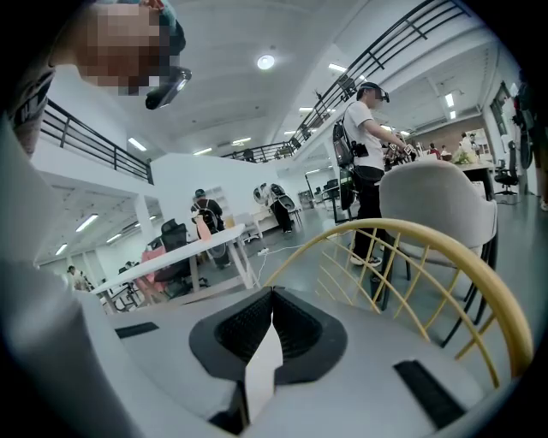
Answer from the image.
Compared with the point at (206, 272), is the point at (264, 274) closer to the camera? Return a boolean. Answer: True
Compared with the point at (324, 132), is the point at (276, 262) closer to the camera? Return a boolean. Answer: True
Compared with the point at (193, 148), is the point at (259, 202) closer to the camera? Return a boolean. Answer: True
Tell me how far into the scene the point at (291, 144) sits, measured from the camera. Answer: 19.6 feet
